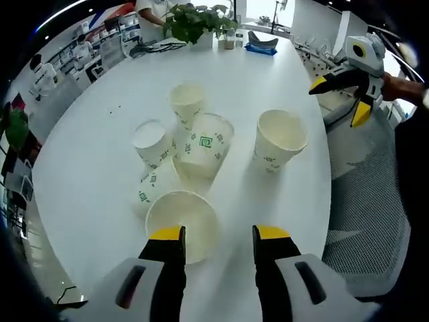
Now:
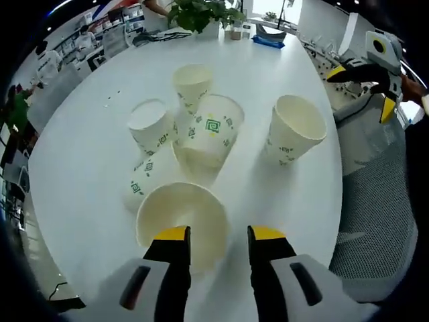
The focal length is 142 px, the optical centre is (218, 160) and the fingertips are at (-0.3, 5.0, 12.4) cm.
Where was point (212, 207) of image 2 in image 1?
[207, 212]
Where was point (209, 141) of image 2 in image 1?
[203, 156]
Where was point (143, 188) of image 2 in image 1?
[150, 196]
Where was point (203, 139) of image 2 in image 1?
[197, 154]
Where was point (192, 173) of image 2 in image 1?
[189, 182]
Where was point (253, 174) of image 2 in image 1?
[244, 181]
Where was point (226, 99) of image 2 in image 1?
[217, 118]
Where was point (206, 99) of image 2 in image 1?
[200, 118]
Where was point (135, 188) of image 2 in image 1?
[142, 196]
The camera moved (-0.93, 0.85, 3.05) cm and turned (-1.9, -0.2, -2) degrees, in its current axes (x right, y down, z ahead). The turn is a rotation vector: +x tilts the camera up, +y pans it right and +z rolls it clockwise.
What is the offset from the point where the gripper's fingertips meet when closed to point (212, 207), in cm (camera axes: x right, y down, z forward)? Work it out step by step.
Same point in image 1: (207, 212)
Lens distortion: small
With the camera's turn undone = (207, 212) rotated by (1.9, 0.2, 2) degrees = (206, 206)
Shift in x = 206 - 212 = -6 px, too small to triangulate
Depth by eye ~ 12.1 cm
Right of the camera = (x - centre x) * depth / focal length = (212 - 218) * 12.1 / 142 = -0.5 cm
Down from the camera = (y - centre y) * depth / focal length = (207 - 160) * 12.1 / 142 = 4.0 cm
Offset = (right, down, depth) - fingertips = (-0.5, 4.0, 12.1) - (-0.3, 5.0, 12.4) = (-0.2, -1.0, -0.3) cm
Would the fingertips close on that exact spot? yes
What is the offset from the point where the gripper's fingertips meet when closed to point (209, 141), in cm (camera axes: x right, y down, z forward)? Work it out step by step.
Same point in image 1: (203, 156)
Lens distortion: too large to triangulate
Depth by eye ~ 16.2 cm
Right of the camera = (x - centre x) * depth / focal length = (209 - 218) * 16.2 / 142 = -1.0 cm
Down from the camera = (y - centre y) * depth / focal length = (141 - 160) * 16.2 / 142 = -2.2 cm
Offset = (right, down, depth) - fingertips = (-1.0, -2.2, 16.2) - (-0.3, 5.0, 12.4) = (-0.7, -7.2, 3.8) cm
Would the fingertips close on that exact spot? no
